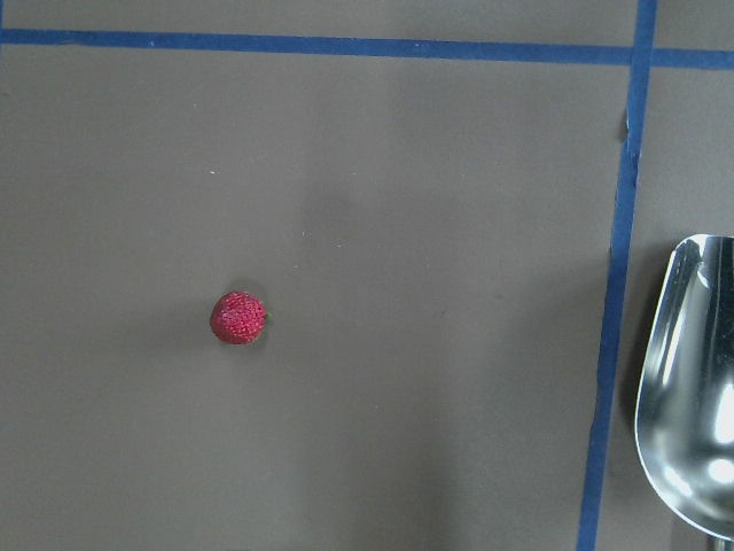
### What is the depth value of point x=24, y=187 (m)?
0.343 m

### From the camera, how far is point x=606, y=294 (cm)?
29.3 cm

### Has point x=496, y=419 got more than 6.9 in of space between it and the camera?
Yes

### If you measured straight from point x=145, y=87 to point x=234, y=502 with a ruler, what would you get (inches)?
10.4 in

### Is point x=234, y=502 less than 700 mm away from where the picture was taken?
Yes

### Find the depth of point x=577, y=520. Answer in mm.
300 mm

